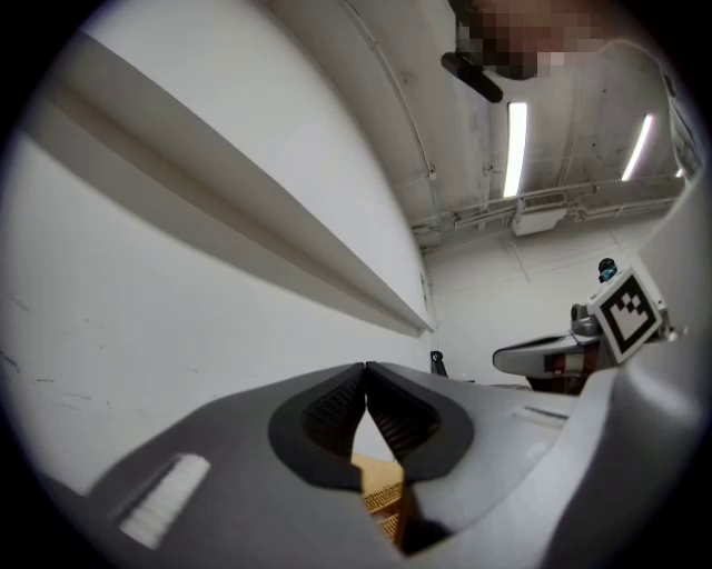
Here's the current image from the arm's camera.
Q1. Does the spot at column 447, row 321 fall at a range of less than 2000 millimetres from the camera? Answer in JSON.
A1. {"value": false}

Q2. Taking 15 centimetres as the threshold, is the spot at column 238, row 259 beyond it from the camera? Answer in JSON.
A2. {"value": true}

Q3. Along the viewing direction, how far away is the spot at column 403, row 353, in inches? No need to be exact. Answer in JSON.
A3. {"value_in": 56}

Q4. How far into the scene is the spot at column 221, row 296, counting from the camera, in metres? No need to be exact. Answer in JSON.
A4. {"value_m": 0.32}

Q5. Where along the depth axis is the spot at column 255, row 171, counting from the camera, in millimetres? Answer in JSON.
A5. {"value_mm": 288}

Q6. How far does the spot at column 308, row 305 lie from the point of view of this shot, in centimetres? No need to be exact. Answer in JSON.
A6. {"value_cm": 58}

